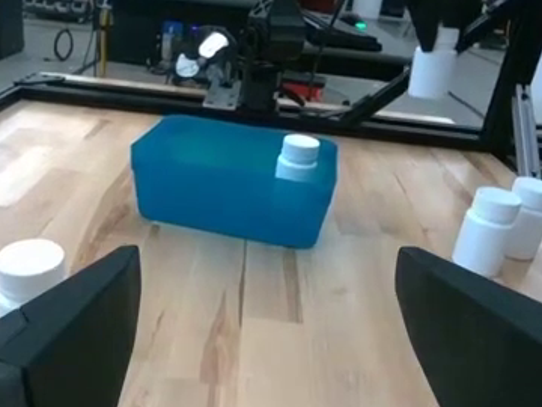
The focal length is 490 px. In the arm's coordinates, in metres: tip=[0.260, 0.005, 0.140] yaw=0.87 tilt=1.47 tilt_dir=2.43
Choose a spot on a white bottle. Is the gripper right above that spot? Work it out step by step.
White bottle: at (491, 214)
Spot straight below the gripper: below the image
Gap right in the image ≈ 0.231 m
Gap up in the image ≈ 0.276 m
Image right, in the arm's axes = (cos(yaw), sin(yaw)) = (cos(0.87), sin(0.87)) = (0.645, 0.764)
Image up, in the arm's axes = (-sin(yaw), cos(yaw)) = (-0.764, 0.645)
Move = gap right · image right + gap up · image up = 0.231 · (0.645, 0.764) + 0.276 · (-0.764, 0.645) = (-0.062, 0.355) m
Target = tip + move = (0.260, 0.005) + (-0.062, 0.355) = (0.198, 0.360) m
Length of the move = √((-0.062)² + 0.355²) = 0.360 m
Lined up (within 0.02 m)? 0.360 ≥ 0.02, so no
